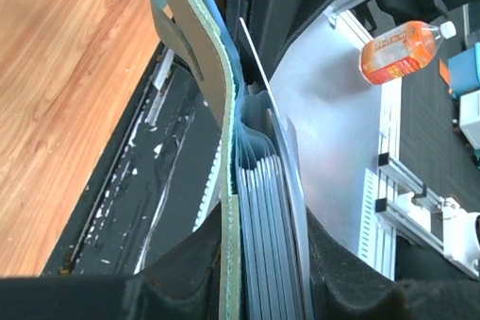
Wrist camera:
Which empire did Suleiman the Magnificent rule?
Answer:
The Ottoman Empire
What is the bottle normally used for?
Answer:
It is normally used for holding a drink.
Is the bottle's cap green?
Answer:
No, it's white.
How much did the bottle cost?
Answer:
I can't tell the bottle's price from the photo.
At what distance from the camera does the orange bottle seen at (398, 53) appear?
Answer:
33.5 in
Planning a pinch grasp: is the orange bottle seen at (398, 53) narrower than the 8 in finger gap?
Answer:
Yes
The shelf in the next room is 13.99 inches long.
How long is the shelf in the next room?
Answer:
The shelf in the next room is 13.99 inches long.
